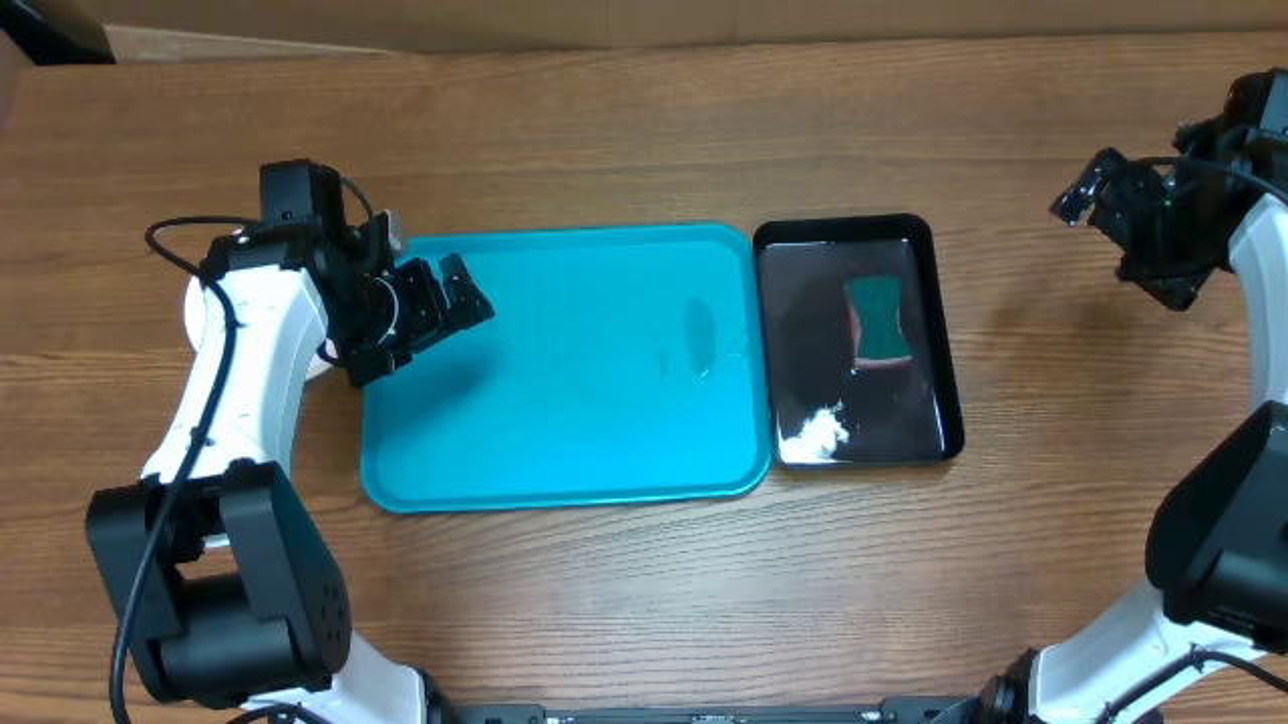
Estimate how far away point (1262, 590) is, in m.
0.47
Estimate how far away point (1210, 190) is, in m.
0.61
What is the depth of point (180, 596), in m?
0.47
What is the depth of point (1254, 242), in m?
0.56
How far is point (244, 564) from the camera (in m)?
0.45
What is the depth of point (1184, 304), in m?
0.77
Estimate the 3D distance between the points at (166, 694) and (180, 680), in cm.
1.3
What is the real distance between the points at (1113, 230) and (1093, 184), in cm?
4.5
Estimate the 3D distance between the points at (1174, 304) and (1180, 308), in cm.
0.6
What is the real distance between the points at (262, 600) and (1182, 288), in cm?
71.7
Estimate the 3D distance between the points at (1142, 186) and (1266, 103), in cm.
11.8
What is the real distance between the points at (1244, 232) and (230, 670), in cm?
63.7
